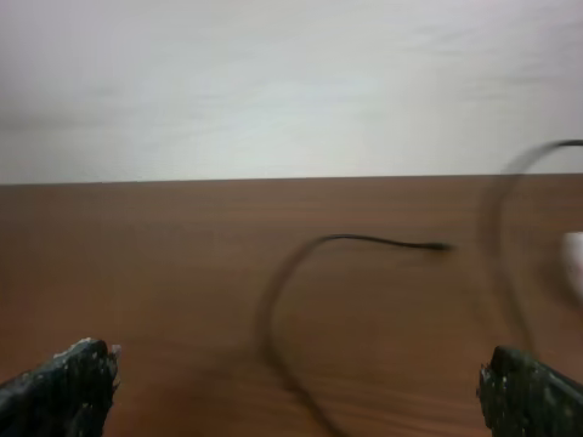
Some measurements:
Operator: How far is the spot at pixel <569, 52> from me, looking through this camera?
Robot: About 47.1 centimetres.
Operator: Guess how far the spot at pixel <539, 305> is from the lens.
Robot: About 32.9 centimetres.
Operator: Where along the depth axis is the spot at pixel <422, 114>, counting from the camera?
Robot: About 55.7 centimetres.
